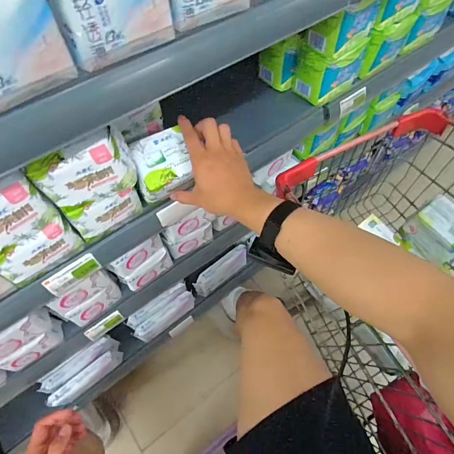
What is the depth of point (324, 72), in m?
0.59
